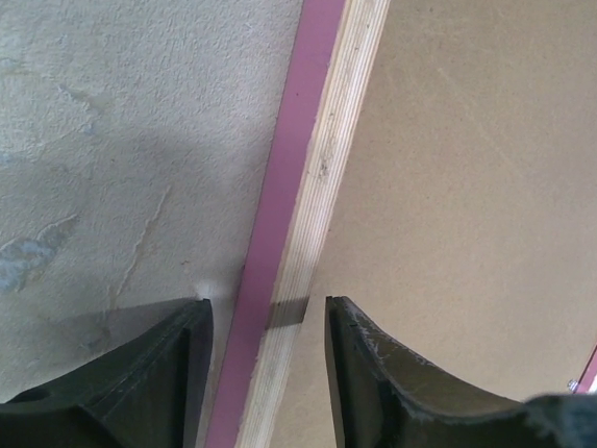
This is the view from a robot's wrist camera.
How far is the point at (453, 382) from where the picture was taken? [centimetres] Round it. Return JSON.

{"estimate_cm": 8}

Tell me the distance between the camera and the point at (587, 336). [centimetres] Round it. Return JSON.

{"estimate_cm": 35}

Determine whether the point at (356, 215) or the point at (193, 368) is closer to the camera. Return JSON.

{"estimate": "point at (193, 368)"}

How far away from the viewer does the point at (320, 71) sit? [centimetres] Round it. Return JSON.

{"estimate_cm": 13}

Can you tell if the point at (488, 299) is more than 10 cm away from the camera? Return JSON.

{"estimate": true}

Can you tell how far the point at (494, 253) is from the camera? [centimetres] Round it. Return JSON.

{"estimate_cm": 23}

